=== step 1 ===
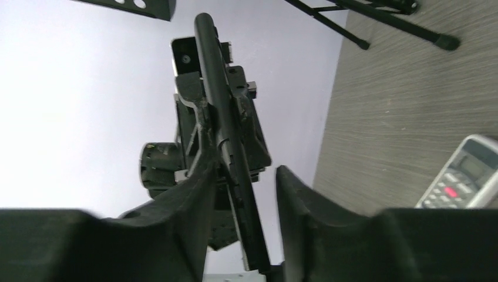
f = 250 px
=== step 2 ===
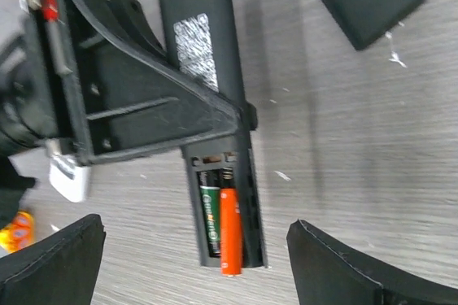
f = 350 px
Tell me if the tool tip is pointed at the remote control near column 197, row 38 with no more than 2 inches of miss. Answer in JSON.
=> {"estimate": true}
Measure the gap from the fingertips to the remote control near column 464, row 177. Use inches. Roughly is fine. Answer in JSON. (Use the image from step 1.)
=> {"estimate_in": 10}
